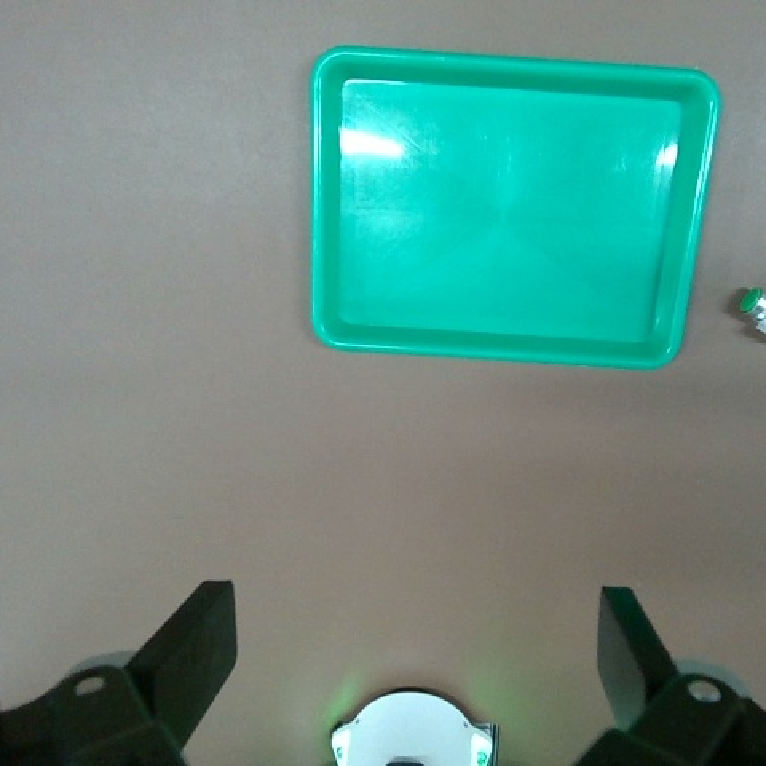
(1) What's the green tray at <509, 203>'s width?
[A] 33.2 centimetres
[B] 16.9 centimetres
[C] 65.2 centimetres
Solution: [A] 33.2 centimetres
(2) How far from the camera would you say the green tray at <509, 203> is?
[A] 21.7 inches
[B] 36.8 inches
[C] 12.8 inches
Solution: [A] 21.7 inches
